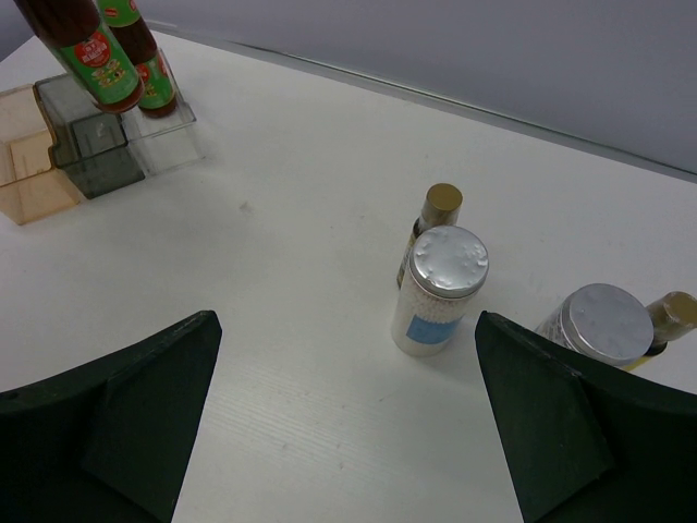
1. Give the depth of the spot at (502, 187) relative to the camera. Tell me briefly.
Approximately 53.4 cm.
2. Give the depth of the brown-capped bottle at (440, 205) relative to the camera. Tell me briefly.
Approximately 33.3 cm.
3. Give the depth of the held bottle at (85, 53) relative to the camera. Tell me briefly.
Approximately 35.3 cm.
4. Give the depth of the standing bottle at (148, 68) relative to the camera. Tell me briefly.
Approximately 52.5 cm.
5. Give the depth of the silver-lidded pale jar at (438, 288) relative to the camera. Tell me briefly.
Approximately 30.5 cm.
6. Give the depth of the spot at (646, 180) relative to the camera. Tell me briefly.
Approximately 54.3 cm.
